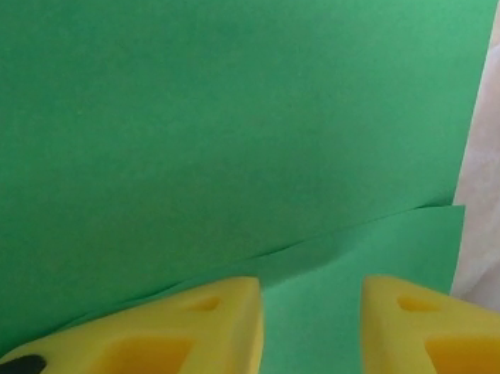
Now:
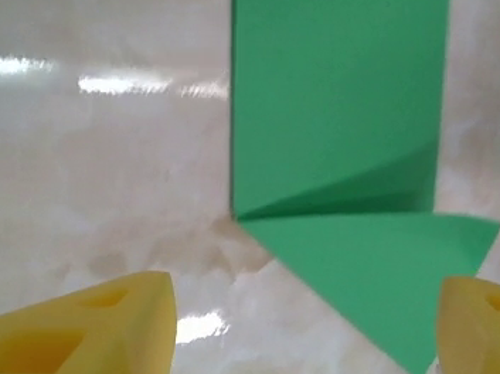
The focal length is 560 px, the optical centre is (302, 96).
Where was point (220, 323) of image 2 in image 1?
out of view
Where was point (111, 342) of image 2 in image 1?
on the gripper
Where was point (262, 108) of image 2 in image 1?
out of view
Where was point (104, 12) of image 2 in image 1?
out of view
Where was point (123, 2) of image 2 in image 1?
out of view
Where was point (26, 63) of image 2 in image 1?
out of view
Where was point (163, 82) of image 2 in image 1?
out of view
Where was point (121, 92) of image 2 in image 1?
out of view
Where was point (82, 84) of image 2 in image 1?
out of view
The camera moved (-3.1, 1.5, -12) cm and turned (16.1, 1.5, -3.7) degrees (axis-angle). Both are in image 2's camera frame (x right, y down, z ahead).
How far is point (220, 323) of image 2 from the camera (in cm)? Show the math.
In image 1: out of view, so can't triangulate
Depth ≈ 17.0 cm
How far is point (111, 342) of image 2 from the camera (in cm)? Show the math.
In image 1: it moves with the camera, so can't triangulate
Depth ≈ 6.7 cm
